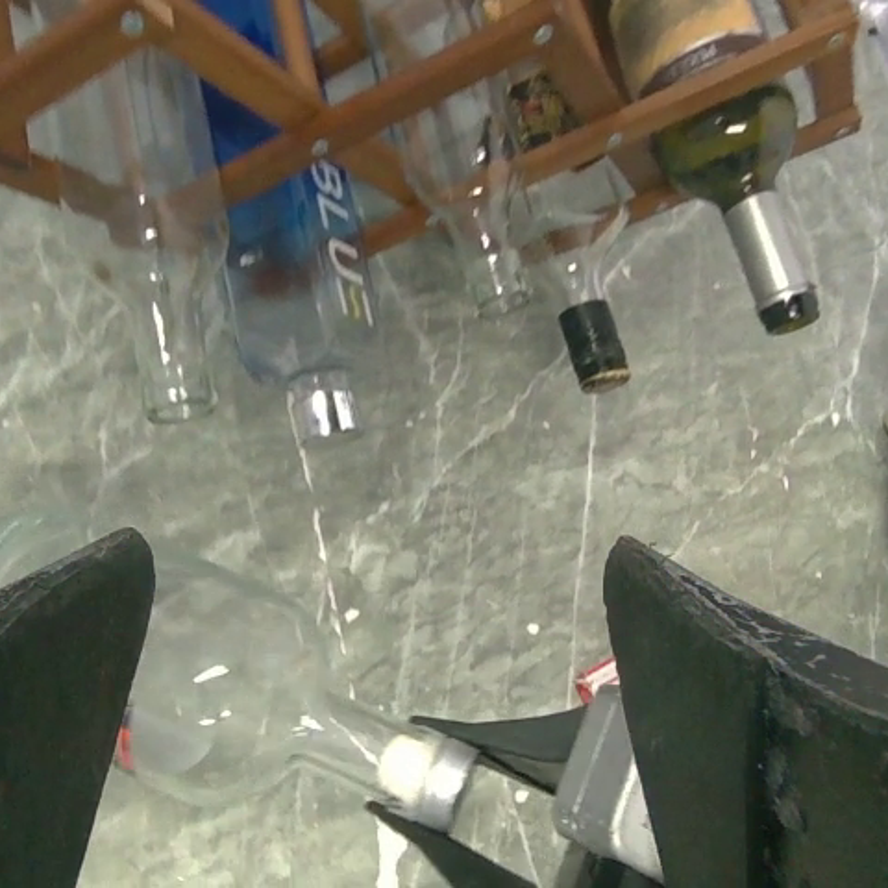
Scanning sideways across the image, starting from which edge, right or left, would the label at 674,36 turn up later? Answer: Left
In the camera image, if the gripper moves a little to the right, is it moving toward or away from the bottle at 724,152? Answer: Toward
